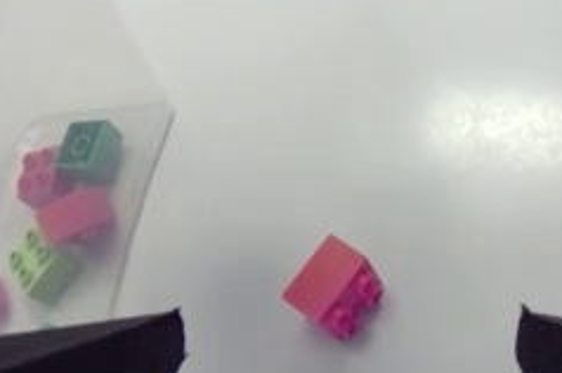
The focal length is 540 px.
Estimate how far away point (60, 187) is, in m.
0.211
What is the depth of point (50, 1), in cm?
19.1
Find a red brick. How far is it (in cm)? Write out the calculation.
Pixel: (336, 289)
Endpoints: (313, 321), (363, 256)
Span in the image = sqrt((363 - 313)**2 + (321 - 256)**2) = 82 px
Real span ~ 3.1 cm
Distance = focal length * real span / span in the image = 540 * 3.1 / 82 = 20.4 cm
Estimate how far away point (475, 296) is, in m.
0.216
